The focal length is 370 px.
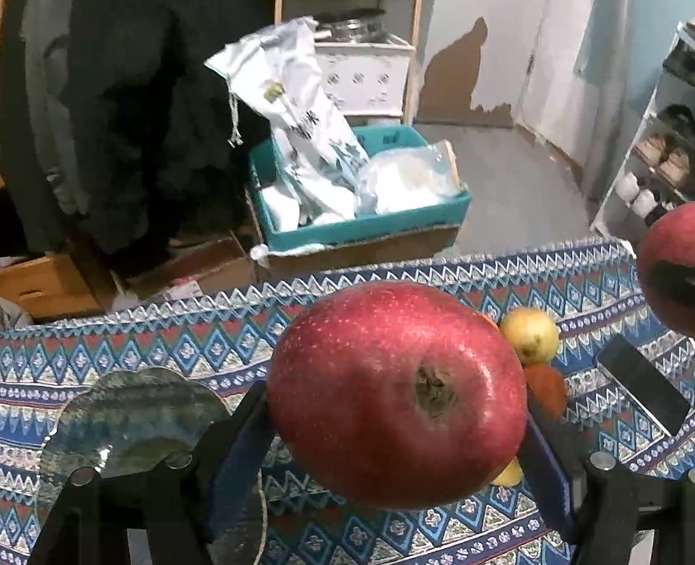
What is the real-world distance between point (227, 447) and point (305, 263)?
497 millimetres

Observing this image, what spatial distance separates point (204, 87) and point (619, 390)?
2.366ft

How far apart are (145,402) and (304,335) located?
0.297m

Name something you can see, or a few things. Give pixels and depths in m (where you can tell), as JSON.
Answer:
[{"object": "yellow fruit", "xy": [531, 332], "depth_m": 0.339}, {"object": "dark red apple", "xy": [396, 393], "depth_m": 0.076}, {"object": "shoe rack", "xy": [685, 141], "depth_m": 0.693}, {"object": "glass plate", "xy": [133, 423]}, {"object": "dark phone", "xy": [641, 387], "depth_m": 0.337}, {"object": "teal crate", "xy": [391, 225], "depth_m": 0.574}]

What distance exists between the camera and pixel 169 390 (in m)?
0.296

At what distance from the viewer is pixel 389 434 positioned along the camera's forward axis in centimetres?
7.4

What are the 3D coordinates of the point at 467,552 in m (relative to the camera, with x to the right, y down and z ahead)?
(0.095, 0.229, 0.237)

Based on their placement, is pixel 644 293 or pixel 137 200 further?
pixel 137 200

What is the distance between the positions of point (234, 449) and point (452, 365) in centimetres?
5.5

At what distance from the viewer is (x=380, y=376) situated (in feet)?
0.252

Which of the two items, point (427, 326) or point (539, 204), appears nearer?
point (427, 326)

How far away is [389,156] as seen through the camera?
0.583 m

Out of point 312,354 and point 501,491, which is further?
point 501,491

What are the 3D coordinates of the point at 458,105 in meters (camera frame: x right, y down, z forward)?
(0.532, -0.889, 1.627)

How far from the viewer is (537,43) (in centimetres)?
138.0

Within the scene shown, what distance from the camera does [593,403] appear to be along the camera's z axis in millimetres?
343

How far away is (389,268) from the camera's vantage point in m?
0.437

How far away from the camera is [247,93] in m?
0.452
